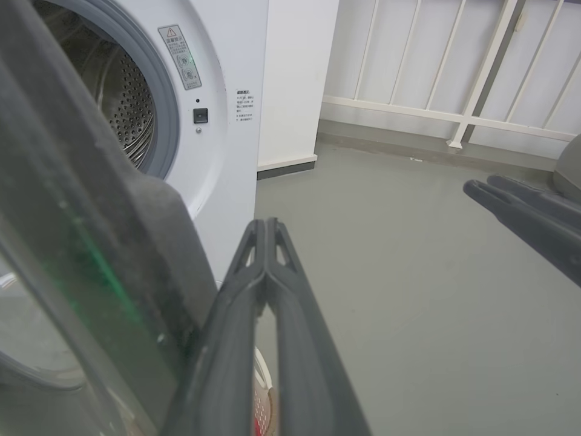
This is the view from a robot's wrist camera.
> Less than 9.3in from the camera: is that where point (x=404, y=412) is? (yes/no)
No.
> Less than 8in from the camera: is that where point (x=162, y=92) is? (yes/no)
No.
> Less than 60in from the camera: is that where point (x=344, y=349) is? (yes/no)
Yes.
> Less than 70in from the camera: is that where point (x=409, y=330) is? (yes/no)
Yes.
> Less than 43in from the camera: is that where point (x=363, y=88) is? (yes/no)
No.
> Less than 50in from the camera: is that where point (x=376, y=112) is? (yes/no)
No.
